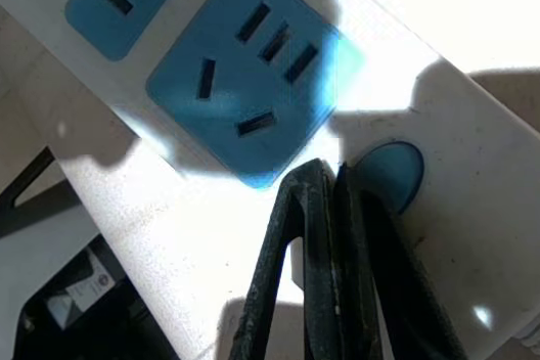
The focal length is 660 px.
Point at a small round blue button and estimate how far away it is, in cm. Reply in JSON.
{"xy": [391, 171], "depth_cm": 12.9}
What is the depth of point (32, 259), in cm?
79.3
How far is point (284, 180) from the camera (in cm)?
12.7
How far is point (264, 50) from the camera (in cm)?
13.8
